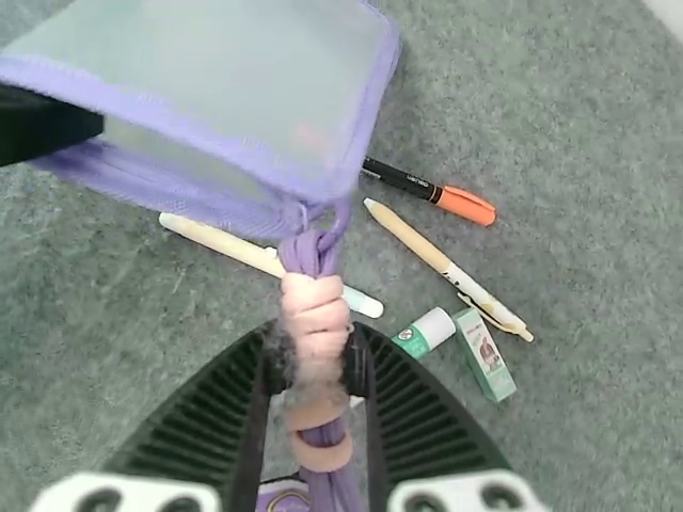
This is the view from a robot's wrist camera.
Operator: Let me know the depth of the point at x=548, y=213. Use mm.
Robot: About 337 millimetres
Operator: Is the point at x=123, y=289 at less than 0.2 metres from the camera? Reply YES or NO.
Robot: NO
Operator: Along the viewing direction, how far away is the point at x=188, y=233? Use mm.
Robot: About 277 millimetres
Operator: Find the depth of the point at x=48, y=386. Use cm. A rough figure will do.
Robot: About 26 centimetres
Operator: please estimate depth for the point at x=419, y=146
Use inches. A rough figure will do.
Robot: About 13 inches
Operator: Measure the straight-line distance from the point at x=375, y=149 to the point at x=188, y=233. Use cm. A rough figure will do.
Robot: About 13 centimetres
